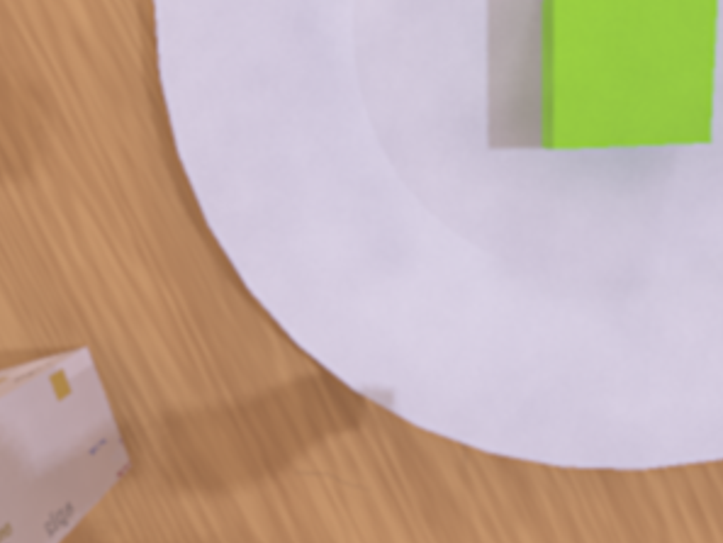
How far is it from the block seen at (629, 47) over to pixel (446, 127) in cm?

Roughly 4.7 centimetres

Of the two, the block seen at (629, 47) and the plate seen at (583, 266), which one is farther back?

The plate

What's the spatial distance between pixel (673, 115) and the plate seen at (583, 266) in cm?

Roughly 4.5 centimetres

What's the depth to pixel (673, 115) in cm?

Roughly 16.2 centimetres

